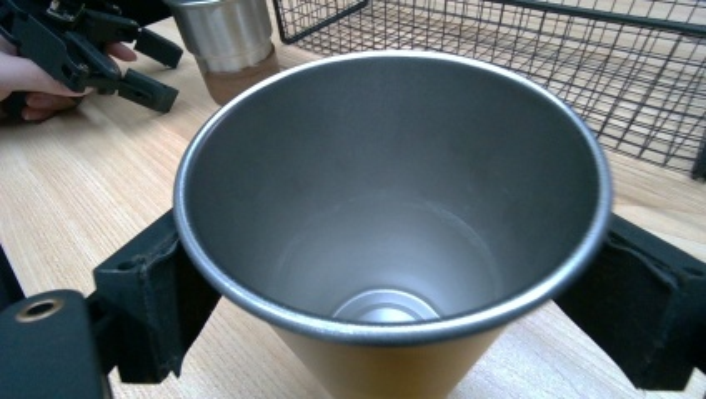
Question: Tell me the distance from the camera to point 220,330. (in millimeters) Tell me briefly.
Answer: Roughly 171 mm from the viewpoint.

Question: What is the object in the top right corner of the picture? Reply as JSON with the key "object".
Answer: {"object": "black wire basket"}

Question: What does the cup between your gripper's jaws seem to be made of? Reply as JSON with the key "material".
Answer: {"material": "metal"}

Question: Find the depth of point 412,100. (in millimeters) Answer in a sentence.
Answer: Its depth is about 93 mm.

Question: How far back from the lens is the cup seen at 392,225 (millimeters)? Answer in a sentence.
Answer: It's 121 mm away.

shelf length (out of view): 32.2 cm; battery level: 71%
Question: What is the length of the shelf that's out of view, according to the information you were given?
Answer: 32.2 cm

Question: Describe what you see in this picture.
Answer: A metal cup is held between the dark jaws of a gripper above a light wood-grain surface, with another metal cup, a black wire basket and a hand with a black gripper device in the background.

